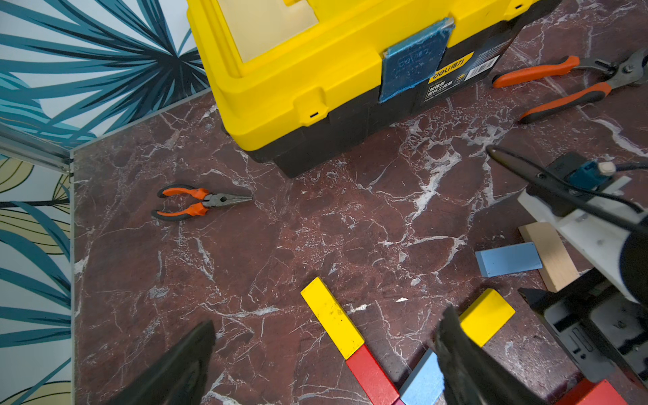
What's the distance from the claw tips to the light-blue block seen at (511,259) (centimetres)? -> Estimated at 27.9 centimetres.
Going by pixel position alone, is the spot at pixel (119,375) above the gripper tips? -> No.
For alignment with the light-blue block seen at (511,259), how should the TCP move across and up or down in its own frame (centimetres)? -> Move the gripper 22.1 centimetres right and 8.9 centimetres down.
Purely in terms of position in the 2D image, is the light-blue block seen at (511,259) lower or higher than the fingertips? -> In the 2D image, the light-blue block seen at (511,259) appears higher than the fingertips.
